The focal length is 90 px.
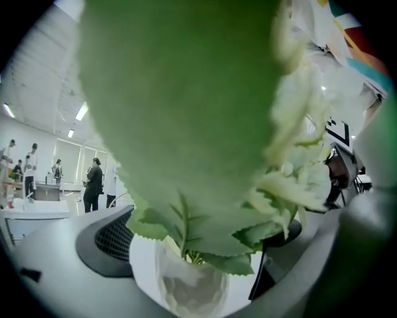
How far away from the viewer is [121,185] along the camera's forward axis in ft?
3.239

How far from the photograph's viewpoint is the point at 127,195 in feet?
3.114

